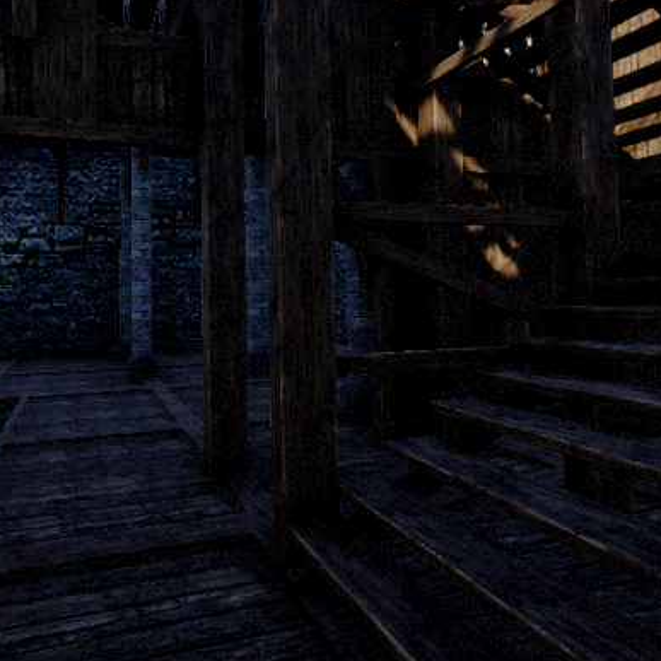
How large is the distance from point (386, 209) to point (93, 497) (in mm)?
3260

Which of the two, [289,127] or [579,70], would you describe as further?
[579,70]

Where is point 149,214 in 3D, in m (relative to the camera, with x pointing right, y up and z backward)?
(-3.66, 2.34, -10.35)

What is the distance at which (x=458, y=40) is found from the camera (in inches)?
241

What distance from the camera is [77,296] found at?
14.9 m

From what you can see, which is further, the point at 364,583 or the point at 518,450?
the point at 518,450

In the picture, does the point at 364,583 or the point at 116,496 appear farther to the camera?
the point at 116,496

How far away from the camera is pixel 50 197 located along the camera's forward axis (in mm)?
14589

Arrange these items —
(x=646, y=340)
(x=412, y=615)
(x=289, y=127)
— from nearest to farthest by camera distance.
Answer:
(x=412, y=615) → (x=289, y=127) → (x=646, y=340)

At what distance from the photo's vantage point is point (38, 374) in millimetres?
11003

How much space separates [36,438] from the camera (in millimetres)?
5988

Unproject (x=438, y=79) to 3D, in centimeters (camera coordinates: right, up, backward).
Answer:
(103, 250, -534)

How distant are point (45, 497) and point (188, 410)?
127 inches

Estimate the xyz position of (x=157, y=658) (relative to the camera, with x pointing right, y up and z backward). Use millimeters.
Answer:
(-796, -1453, -2552)

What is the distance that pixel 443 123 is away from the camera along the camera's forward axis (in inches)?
218

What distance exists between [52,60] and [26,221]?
39.2 feet

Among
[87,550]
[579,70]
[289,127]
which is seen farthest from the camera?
[579,70]

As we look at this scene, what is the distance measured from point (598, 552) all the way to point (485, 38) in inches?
163

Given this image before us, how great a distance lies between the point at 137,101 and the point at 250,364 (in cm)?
733

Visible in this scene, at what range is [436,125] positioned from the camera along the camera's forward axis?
18.1 feet

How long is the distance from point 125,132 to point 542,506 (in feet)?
13.8

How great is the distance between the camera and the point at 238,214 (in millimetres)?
4778

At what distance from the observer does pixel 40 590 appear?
119 inches
